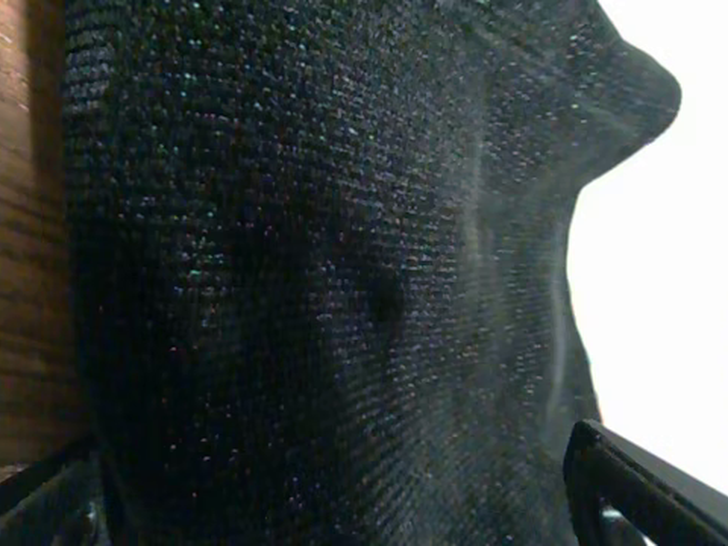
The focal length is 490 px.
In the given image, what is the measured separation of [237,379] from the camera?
9.0 centimetres

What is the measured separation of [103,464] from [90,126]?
58 mm

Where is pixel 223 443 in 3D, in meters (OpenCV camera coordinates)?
(-0.026, 0.031, 0.089)

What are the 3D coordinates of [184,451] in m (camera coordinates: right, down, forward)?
(-0.032, 0.032, 0.086)

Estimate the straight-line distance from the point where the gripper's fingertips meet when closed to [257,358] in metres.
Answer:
0.02

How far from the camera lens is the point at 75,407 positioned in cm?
9.0

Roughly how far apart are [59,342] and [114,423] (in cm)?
2.0

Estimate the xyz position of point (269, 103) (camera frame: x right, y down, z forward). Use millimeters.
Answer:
(-18, -31, 90)

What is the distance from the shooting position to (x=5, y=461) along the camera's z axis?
0.258 ft

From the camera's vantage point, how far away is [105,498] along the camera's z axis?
0.275 feet

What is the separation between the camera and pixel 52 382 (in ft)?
0.28

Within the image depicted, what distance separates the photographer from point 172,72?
0.08 meters

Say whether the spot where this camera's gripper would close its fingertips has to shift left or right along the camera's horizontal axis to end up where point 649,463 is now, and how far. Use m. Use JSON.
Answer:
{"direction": "right", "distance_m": 0.050}

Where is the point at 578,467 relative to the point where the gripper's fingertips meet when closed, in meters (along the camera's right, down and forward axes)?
(0.047, 0.003, -0.001)

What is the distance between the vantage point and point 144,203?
7.9cm

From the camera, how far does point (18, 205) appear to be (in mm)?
83

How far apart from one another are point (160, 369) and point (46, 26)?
68 mm

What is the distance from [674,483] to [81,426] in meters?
0.10

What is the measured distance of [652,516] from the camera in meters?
0.07

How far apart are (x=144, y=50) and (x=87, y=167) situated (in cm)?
2.1

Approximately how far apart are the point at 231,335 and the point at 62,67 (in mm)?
62
